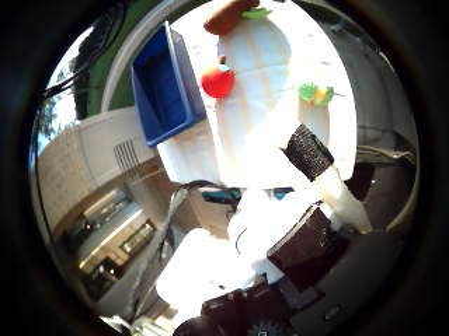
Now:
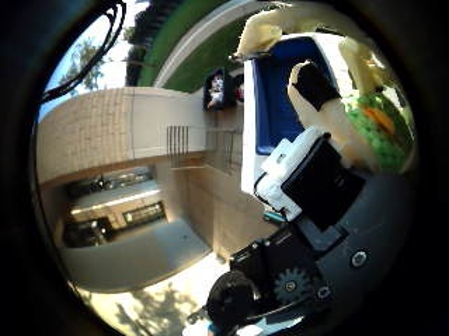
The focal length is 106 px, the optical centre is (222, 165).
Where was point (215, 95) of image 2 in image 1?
hidden
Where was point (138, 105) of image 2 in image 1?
[86, 137]
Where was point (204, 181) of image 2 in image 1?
[172, 184]
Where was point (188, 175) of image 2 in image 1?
[158, 184]
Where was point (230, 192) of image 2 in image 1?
hidden
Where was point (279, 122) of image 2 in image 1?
[167, 110]
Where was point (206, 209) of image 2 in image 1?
[186, 209]
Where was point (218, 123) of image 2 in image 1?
hidden
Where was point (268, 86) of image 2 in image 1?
[153, 84]
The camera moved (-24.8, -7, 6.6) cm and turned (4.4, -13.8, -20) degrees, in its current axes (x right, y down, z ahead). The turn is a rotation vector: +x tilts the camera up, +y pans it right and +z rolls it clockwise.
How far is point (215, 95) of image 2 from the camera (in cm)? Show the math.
Match in image 1: hidden, so can't triangulate
Estimated depth ≈ 123.5 cm
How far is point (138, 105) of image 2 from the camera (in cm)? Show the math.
Match in image 1: (86, 137)
Lens distortion: too large to triangulate
Estimated depth ≈ 85.3 cm
